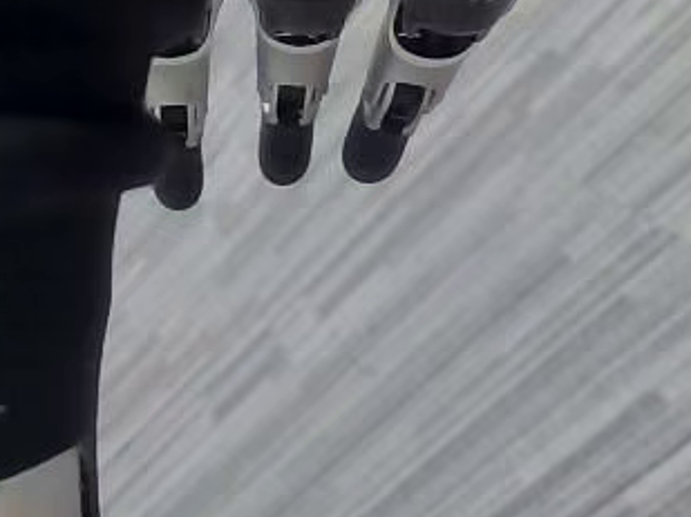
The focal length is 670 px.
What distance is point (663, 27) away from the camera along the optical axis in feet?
3.408

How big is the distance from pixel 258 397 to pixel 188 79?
1.027 meters

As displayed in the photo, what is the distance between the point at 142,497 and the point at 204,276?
0.503 m

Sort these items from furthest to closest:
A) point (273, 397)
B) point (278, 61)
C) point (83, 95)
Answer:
point (273, 397)
point (278, 61)
point (83, 95)

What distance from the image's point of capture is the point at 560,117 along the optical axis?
3.474 feet

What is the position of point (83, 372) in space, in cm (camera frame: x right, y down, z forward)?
(-3.1, 1.3, 7.6)

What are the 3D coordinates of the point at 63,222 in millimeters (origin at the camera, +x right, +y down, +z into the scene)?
(-27, -4, 63)

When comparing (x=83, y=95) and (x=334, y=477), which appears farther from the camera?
(x=334, y=477)

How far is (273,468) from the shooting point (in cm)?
99.9

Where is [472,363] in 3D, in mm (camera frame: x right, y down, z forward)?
(156, 134, 903)

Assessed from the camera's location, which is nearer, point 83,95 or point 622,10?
point 83,95

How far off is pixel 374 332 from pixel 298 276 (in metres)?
0.247

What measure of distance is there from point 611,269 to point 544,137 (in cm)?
26.4

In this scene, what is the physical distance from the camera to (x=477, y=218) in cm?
104.5

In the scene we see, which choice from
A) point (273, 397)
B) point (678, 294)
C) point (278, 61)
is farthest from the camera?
point (273, 397)

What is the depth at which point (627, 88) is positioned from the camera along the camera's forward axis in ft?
3.329

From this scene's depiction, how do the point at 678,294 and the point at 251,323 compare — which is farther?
the point at 251,323

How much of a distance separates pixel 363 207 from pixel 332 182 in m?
0.129

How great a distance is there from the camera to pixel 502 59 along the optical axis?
1.224 m

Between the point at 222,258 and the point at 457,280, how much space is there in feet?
2.000

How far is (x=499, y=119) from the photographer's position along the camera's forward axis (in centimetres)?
113.9

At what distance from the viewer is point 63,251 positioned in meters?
0.066

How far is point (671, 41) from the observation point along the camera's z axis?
1016 millimetres
